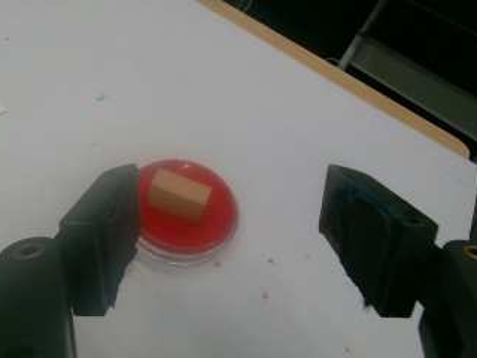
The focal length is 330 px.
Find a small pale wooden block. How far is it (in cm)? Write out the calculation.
Position in the image: (178, 196)
Edges: (151, 186), (204, 206)
Size in pixels = sqrt((204 - 151)**2 + (206 - 186)**2) = 57 px
Physical size ~ 3.4 cm
Depth = focal length * physical size / size in pixels = 330 * 3.4 / 57 = 19.7 cm
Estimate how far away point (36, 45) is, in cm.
31.7
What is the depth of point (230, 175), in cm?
26.7
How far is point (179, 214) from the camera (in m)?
0.20
